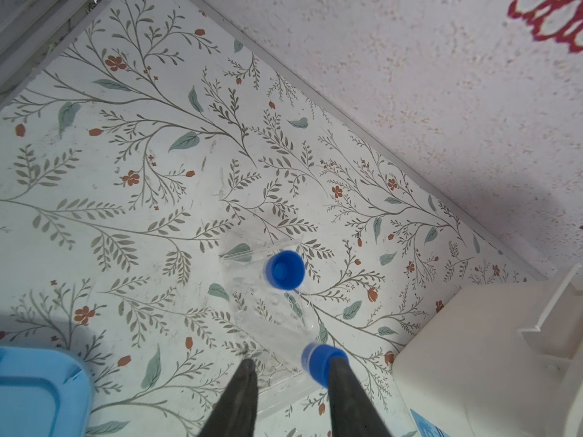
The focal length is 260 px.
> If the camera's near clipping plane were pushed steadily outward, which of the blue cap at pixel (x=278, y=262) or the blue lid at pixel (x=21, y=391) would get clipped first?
The blue cap.
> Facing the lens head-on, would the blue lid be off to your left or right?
Right.
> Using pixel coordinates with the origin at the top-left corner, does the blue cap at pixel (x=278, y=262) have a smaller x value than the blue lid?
No.
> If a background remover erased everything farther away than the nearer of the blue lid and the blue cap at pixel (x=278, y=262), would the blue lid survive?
No.
